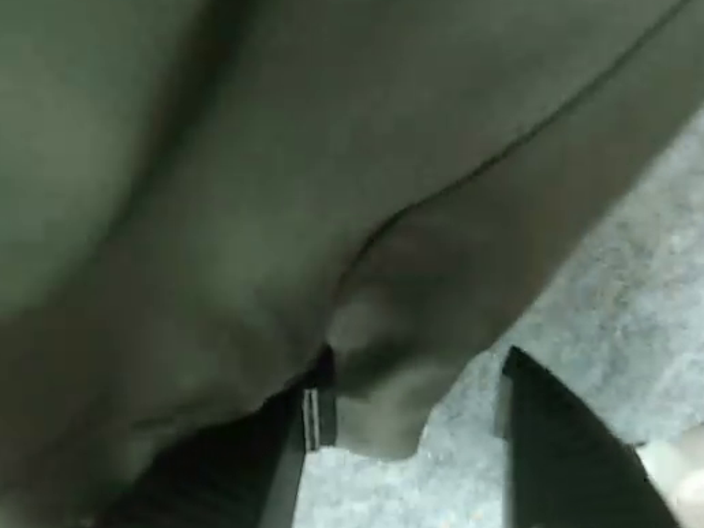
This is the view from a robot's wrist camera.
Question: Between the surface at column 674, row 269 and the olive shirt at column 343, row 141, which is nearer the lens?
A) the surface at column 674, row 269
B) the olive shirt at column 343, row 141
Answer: B) the olive shirt at column 343, row 141

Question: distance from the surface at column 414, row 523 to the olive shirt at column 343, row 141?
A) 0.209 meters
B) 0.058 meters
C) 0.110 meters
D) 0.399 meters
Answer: C) 0.110 meters

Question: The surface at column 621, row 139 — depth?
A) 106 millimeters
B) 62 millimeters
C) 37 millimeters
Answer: A) 106 millimeters

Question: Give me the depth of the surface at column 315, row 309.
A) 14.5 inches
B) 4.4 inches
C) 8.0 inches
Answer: B) 4.4 inches

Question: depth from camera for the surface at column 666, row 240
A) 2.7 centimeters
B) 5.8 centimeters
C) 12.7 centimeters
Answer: C) 12.7 centimeters

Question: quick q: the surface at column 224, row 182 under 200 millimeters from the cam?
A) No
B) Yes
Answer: B) Yes

